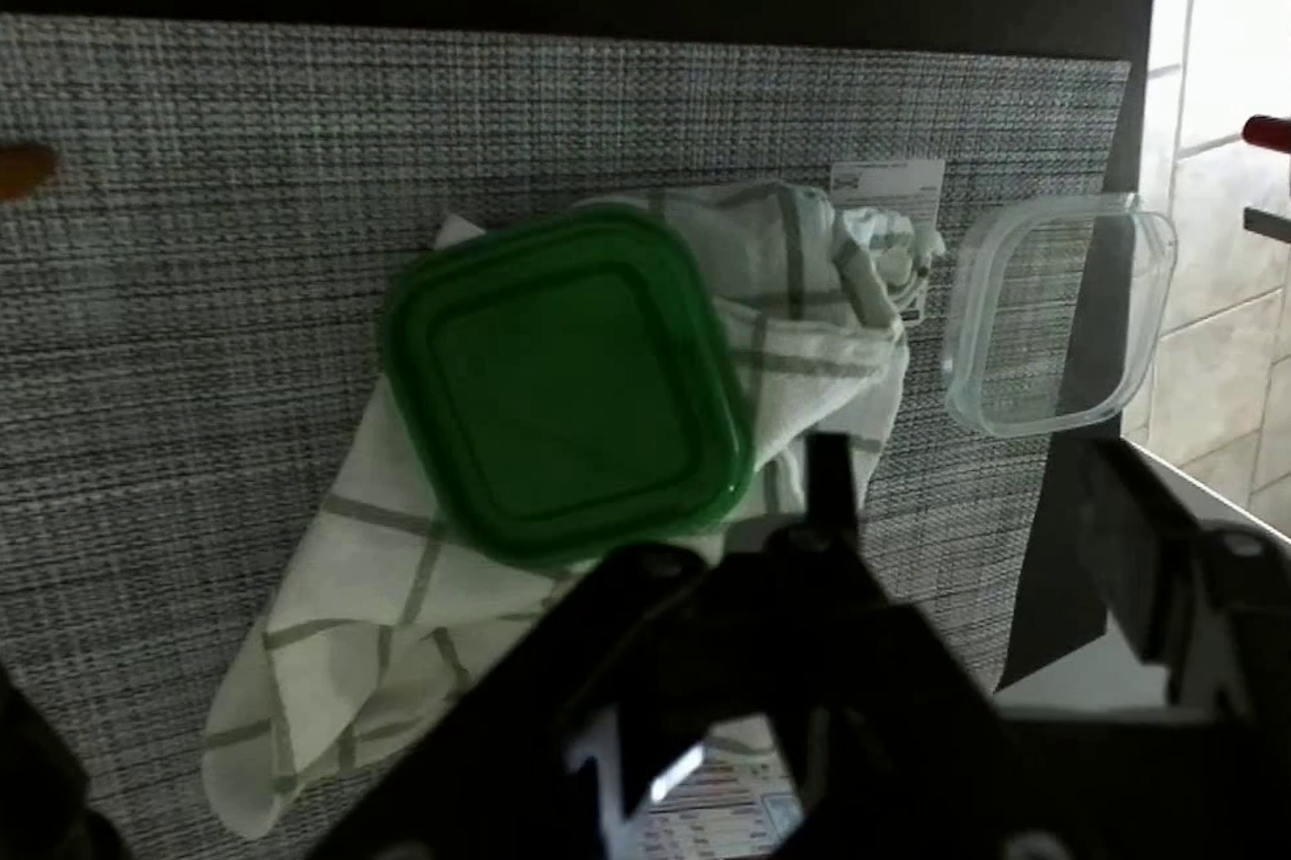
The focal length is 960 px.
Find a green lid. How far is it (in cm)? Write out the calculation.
Pixel: (566, 381)
Opposite edges: (413, 442), (725, 337)
Span in pixels = sqrt((725 - 413)^2 + (442 - 337)^2) = 329 px
True span: about 7.9 cm
Distance = focal length * true span / span in pixels = 960 * 7.9 / 329 = 23.1 cm
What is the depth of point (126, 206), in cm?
22.8
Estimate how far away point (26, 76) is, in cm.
21.0
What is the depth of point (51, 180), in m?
0.219
